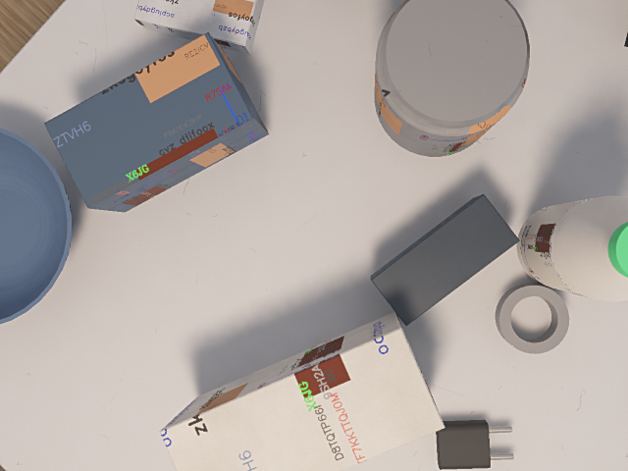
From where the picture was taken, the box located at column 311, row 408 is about 18 in away.
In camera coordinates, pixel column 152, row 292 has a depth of 22 in.
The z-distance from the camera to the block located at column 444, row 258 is 20 in.
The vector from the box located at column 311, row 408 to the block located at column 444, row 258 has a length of 5 in.
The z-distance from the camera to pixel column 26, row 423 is 23 in.
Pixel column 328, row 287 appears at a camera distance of 22 in.
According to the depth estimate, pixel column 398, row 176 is 22 in from the camera.
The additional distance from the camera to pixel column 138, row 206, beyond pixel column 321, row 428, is 4 in.
